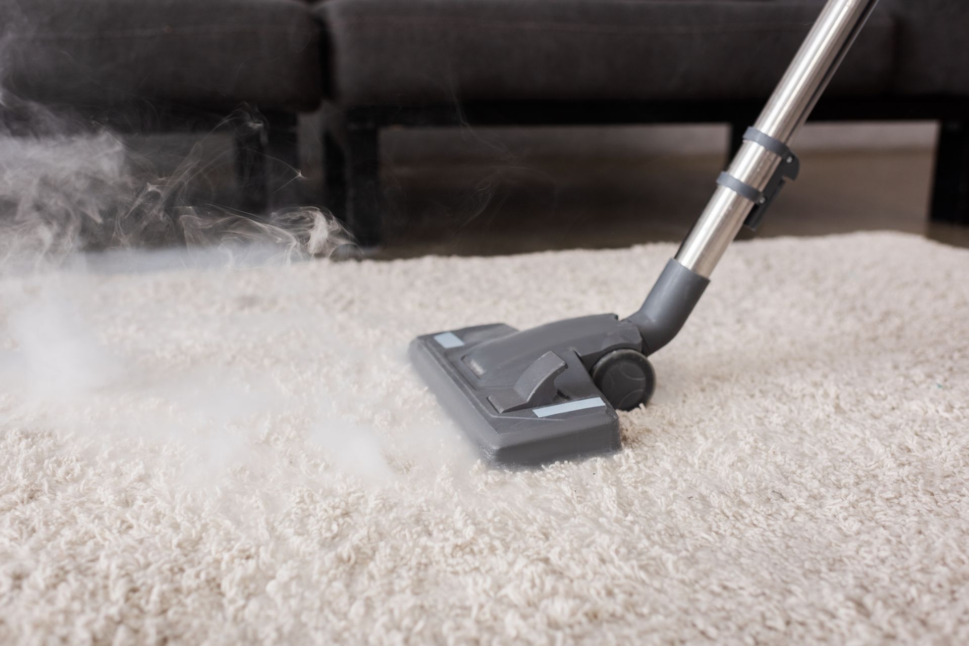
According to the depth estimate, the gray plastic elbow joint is 3.5 ft from the camera.
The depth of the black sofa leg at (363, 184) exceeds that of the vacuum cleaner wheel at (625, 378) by 2.1 ft.
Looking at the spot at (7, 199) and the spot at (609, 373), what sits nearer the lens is the spot at (609, 373).
